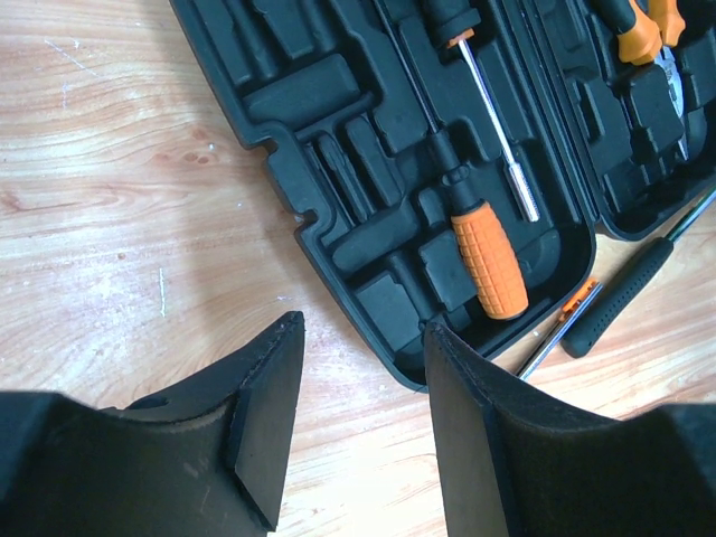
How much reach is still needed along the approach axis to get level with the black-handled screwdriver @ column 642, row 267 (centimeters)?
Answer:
11.0 cm ahead.
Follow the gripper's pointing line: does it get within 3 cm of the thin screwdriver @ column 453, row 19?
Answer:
No
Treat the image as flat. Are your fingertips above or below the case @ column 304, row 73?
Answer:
In the image, the fingertips are below the case @ column 304, row 73.
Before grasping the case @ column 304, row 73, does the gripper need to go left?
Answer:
Yes
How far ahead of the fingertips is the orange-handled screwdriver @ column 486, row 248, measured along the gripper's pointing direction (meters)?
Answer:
I'd say 0.069 m.
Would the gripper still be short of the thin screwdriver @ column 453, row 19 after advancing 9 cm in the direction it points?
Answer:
Yes
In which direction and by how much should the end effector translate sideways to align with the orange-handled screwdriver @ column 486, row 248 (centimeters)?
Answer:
Roughly 6.0 cm right for the orange-handled screwdriver @ column 486, row 248.
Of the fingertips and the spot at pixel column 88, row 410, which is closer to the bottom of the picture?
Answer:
The spot at pixel column 88, row 410 is nearer the bottom of the picture than the fingertips.
